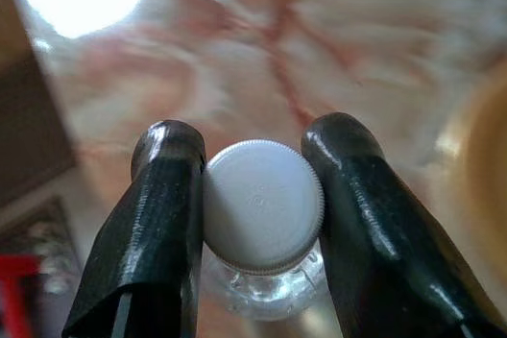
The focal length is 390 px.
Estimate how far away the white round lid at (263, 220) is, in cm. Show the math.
Real size ≈ 2.8 cm
Edge pixels: (263, 140), (263, 273)
Size in pixels = 273 − 140 = 133 px
Distance from the camera = focal length × real size ÷ size in pixels = 390 × 2.8 ÷ 133 = 8.2 cm
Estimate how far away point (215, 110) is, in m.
0.251
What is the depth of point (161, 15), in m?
0.296
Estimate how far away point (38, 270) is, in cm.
96.1
